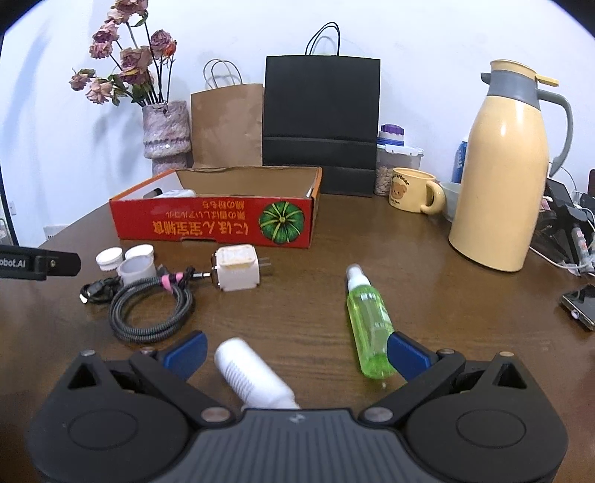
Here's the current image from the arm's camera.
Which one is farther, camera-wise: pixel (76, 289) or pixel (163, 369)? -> Pixel (76, 289), it's more distant.
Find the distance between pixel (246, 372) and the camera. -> The depth is 16.5 cm.
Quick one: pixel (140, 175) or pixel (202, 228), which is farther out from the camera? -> Pixel (140, 175) lies farther out.
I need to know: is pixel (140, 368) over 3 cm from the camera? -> yes
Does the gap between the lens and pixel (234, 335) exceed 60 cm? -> no
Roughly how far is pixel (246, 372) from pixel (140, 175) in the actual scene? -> roughly 86.3 cm
